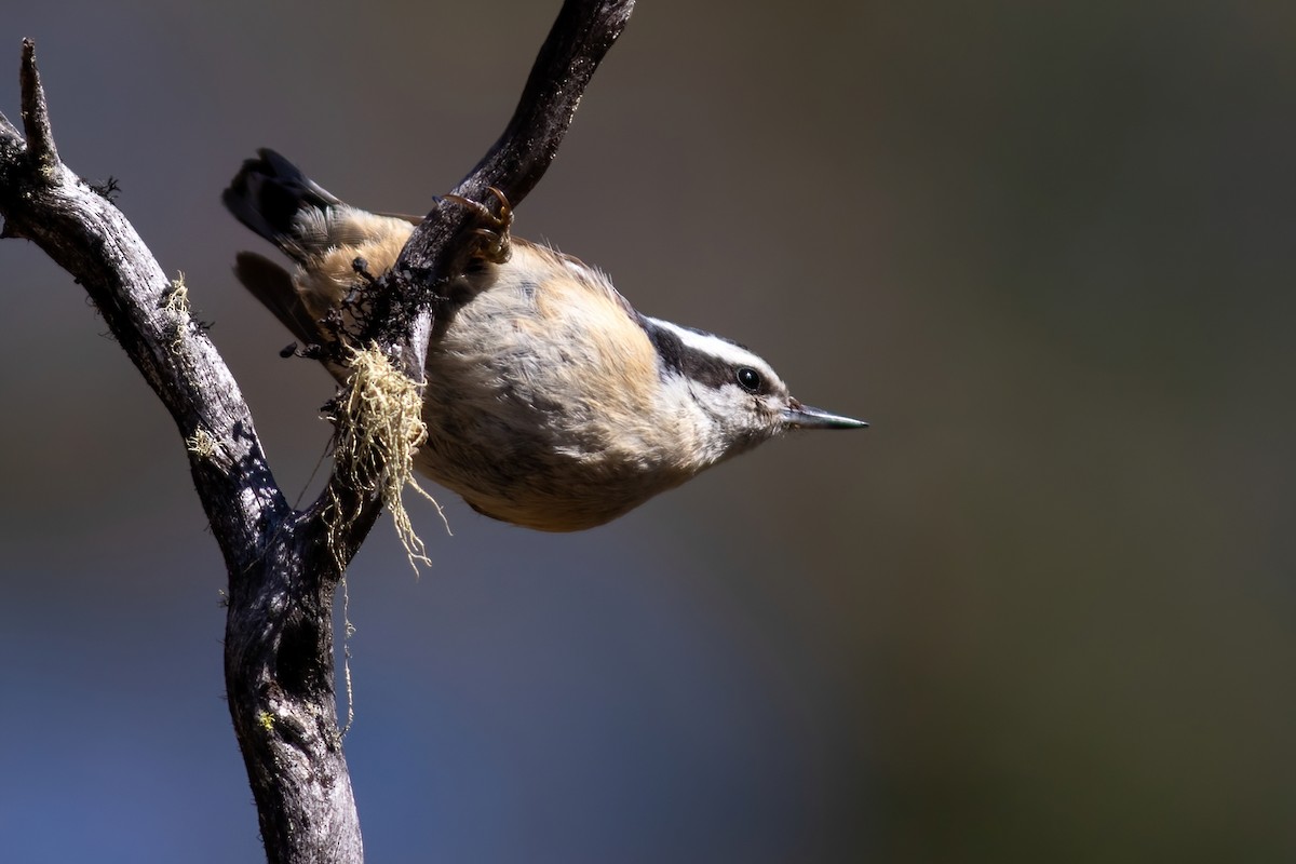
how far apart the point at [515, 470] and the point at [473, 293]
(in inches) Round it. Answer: about 1 in
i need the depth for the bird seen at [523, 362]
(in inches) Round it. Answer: about 10 in
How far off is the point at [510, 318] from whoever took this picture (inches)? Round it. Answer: about 10 in
